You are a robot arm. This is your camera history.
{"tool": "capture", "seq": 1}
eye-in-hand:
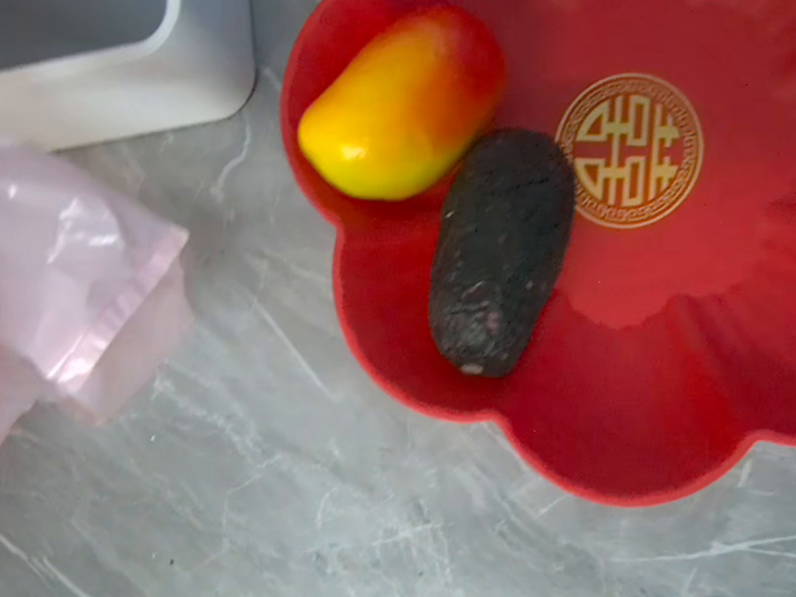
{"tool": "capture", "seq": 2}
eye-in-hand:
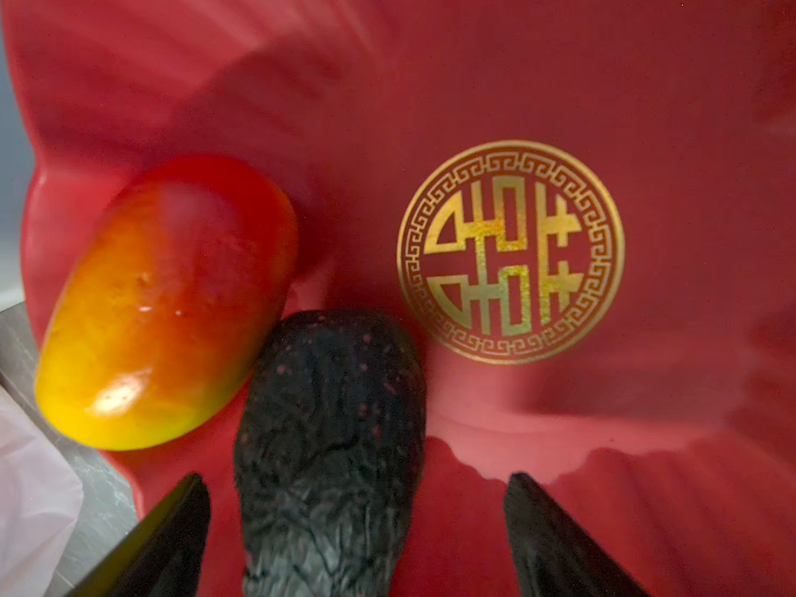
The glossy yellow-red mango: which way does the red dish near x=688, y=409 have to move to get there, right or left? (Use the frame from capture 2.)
left
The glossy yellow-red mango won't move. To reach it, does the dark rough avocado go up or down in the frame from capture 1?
up
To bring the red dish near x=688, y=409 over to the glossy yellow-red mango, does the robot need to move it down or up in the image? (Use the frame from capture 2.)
up
